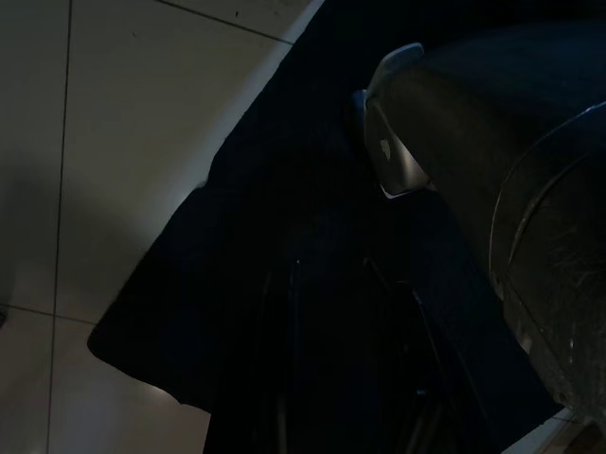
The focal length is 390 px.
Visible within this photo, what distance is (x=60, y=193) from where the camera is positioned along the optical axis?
1.876 feet

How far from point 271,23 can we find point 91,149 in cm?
30.5

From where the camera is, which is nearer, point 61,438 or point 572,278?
point 572,278

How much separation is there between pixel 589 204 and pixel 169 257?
1.989ft

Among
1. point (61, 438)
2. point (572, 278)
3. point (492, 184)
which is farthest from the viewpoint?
point (61, 438)

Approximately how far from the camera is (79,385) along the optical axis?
766 mm

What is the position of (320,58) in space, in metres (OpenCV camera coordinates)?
(0.014, -0.218, 0.501)

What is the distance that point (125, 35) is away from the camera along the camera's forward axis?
1.585ft

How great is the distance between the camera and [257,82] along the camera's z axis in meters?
0.51

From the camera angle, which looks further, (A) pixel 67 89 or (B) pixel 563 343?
(A) pixel 67 89

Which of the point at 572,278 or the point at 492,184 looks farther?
the point at 492,184

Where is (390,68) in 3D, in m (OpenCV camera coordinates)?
(0.053, -0.103, 0.253)

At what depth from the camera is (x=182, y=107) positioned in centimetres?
51.5

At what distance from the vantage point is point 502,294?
12.8 cm

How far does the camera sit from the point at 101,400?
2.571ft

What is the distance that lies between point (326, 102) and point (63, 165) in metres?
0.39

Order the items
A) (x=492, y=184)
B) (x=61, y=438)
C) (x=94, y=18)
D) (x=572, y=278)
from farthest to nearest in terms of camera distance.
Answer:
(x=61, y=438)
(x=94, y=18)
(x=492, y=184)
(x=572, y=278)

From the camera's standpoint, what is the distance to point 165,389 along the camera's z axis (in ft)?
2.50

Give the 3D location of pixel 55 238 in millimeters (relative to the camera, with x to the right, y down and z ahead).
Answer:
(-404, 21, 606)

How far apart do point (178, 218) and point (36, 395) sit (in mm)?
544

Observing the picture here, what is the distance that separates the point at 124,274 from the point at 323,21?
1.612 ft

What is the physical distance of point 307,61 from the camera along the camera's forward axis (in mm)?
501
